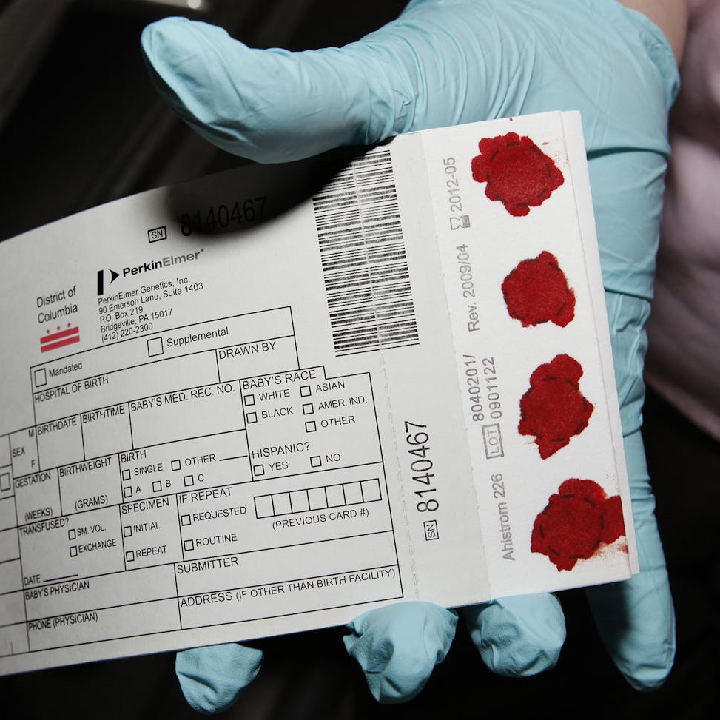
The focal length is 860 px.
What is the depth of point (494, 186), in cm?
15.6
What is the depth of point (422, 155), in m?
0.157
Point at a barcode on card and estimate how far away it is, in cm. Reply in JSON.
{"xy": [365, 257], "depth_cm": 15.8}
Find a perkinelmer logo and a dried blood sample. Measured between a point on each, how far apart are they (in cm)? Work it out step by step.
Perkinelmer logo: pixel (144, 268), depth ≈ 16.4 cm
Dried blood sample: pixel (554, 405), depth ≈ 15.8 cm
Gap across the image ≈ 8.1 cm
Depth gap = 16.4 − 15.8 = 0.6 cm
Straight-line distance = √(gap across the image² + depth gap²) = √(8.1² + 0.6²) = 8.1 cm
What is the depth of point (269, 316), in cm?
15.8
